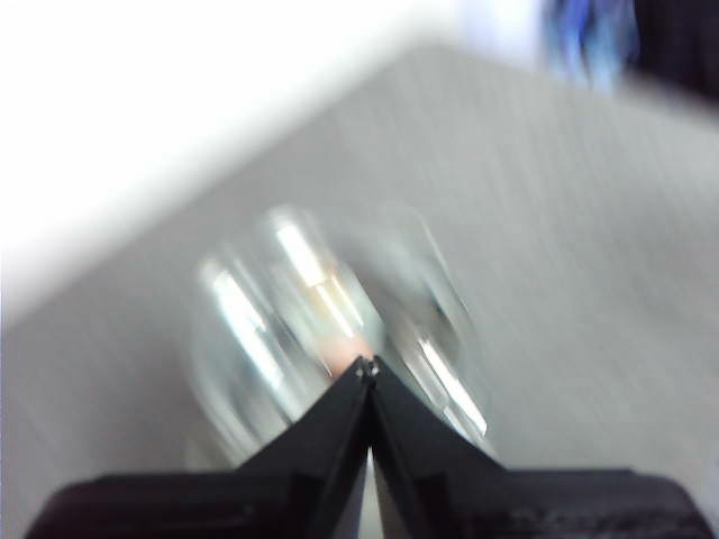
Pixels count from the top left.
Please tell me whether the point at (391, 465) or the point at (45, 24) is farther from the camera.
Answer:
The point at (45, 24).
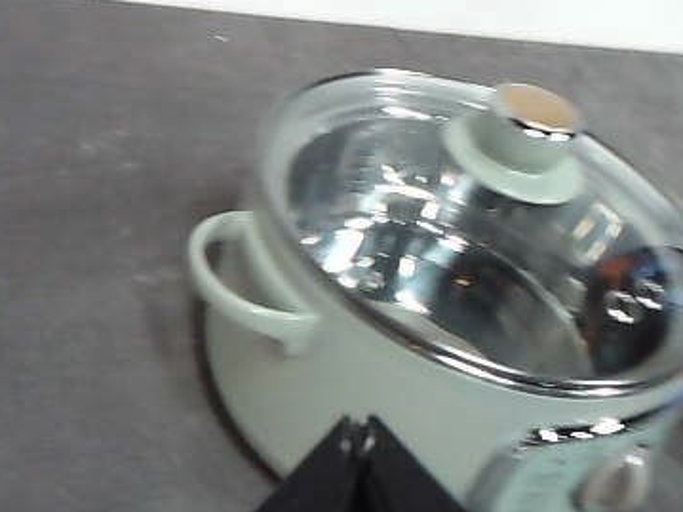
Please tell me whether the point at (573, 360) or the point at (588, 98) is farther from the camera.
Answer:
The point at (588, 98).
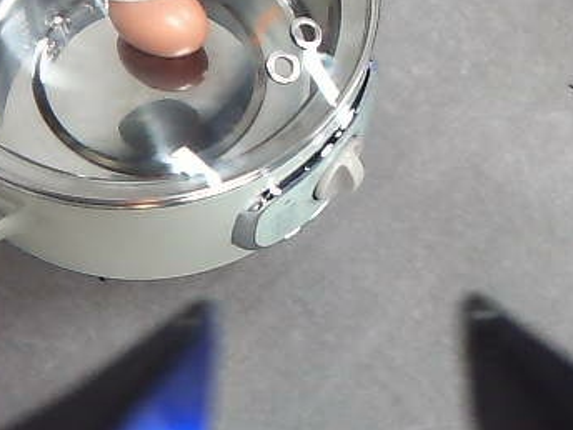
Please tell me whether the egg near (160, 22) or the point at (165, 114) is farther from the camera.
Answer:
The point at (165, 114).
